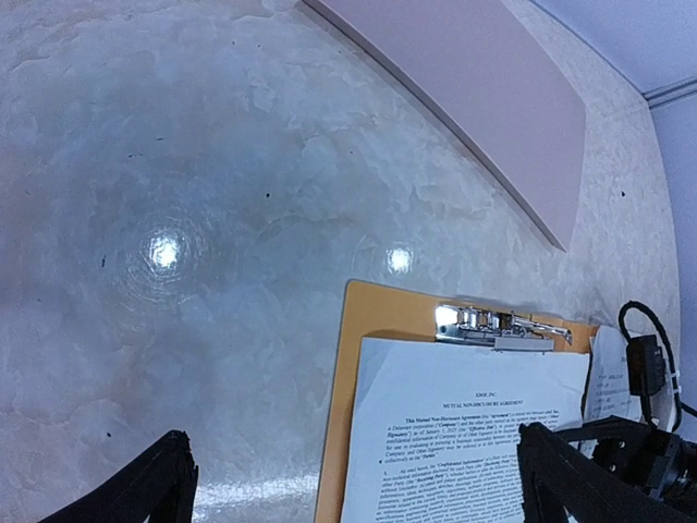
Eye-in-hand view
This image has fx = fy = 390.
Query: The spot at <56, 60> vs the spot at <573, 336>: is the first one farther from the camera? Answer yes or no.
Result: No.
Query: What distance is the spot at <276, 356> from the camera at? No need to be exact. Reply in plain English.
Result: The spot at <276, 356> is at a depth of 8 in.
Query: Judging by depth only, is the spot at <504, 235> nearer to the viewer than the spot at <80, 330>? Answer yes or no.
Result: No.
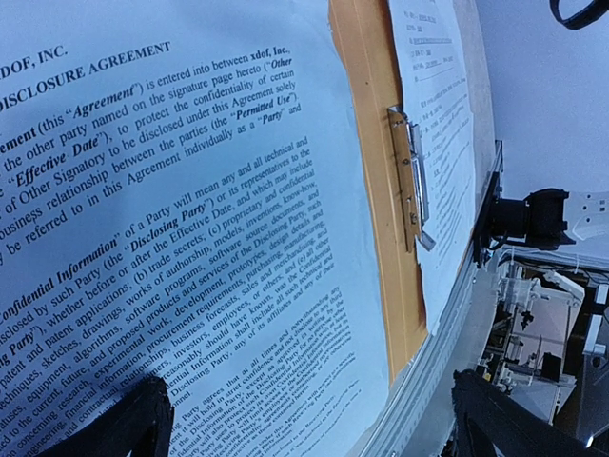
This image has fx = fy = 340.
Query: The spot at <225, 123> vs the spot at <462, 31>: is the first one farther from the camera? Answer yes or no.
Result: No.
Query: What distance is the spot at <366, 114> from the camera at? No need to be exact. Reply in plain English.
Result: The spot at <366, 114> is at a depth of 7 in.
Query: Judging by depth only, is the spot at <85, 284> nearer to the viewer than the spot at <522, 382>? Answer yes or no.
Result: Yes.
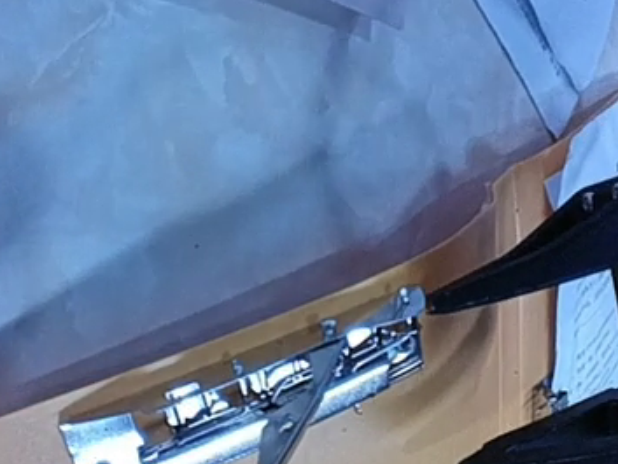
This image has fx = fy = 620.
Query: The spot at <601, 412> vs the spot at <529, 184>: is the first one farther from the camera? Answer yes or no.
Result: No.
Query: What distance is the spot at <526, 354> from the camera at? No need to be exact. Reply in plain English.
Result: The spot at <526, 354> is at a depth of 11 in.
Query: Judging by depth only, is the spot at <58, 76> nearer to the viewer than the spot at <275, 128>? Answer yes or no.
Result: Yes.
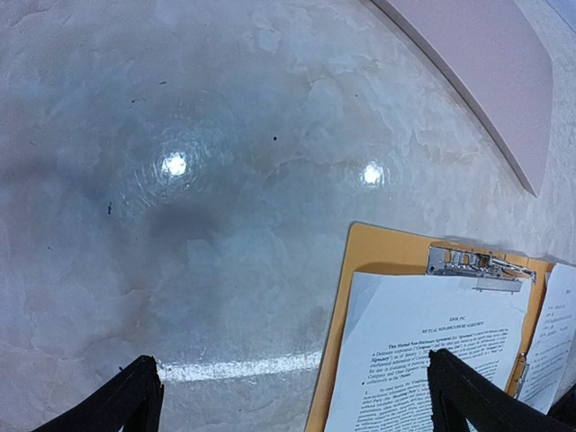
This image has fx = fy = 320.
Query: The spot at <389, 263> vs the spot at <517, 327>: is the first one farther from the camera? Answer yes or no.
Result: No.
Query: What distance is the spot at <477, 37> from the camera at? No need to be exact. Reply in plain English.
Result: The spot at <477, 37> is at a depth of 9 in.
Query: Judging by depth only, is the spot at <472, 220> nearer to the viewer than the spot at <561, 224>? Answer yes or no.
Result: Yes.
